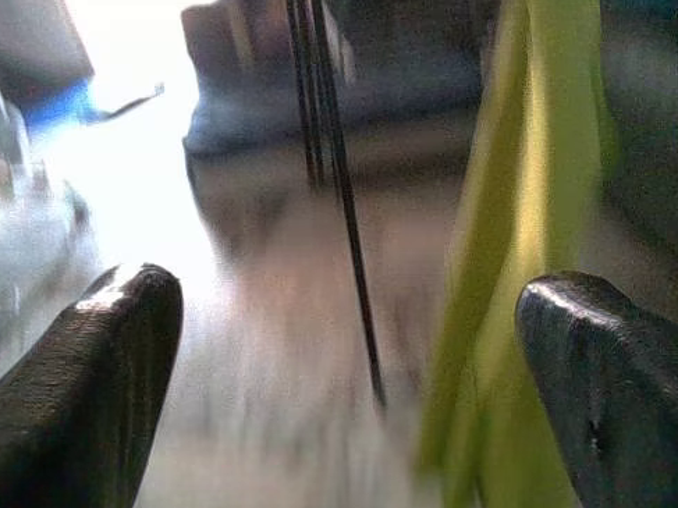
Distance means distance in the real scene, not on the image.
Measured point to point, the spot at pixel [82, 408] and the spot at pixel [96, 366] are 0.5cm apart.
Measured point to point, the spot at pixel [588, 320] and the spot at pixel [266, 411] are 96.2cm apart.
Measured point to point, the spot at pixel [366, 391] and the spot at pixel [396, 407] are 6.0cm apart.
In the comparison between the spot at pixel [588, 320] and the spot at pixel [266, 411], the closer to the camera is the spot at pixel [588, 320].
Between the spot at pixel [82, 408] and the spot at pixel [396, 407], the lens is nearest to the spot at pixel [82, 408].
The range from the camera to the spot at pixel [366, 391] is 100.6cm.
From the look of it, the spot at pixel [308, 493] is 86.2cm from the camera.
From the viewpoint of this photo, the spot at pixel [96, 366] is 6.5cm away.
